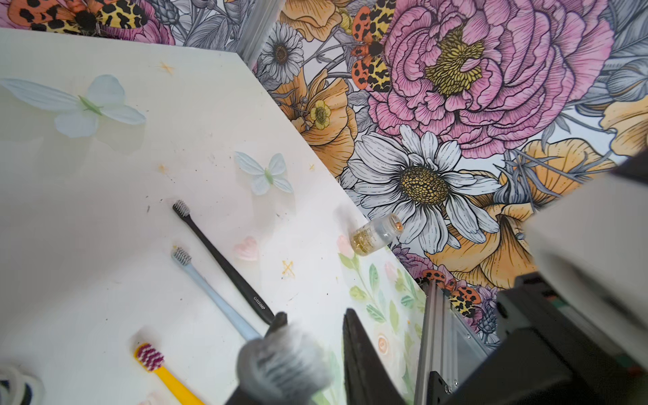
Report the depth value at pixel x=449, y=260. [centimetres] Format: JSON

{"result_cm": 55.6}

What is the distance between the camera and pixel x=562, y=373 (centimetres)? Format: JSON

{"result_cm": 8.0}

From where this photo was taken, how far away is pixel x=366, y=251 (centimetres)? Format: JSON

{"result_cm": 44.3}

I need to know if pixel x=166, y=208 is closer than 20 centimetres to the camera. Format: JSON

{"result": false}

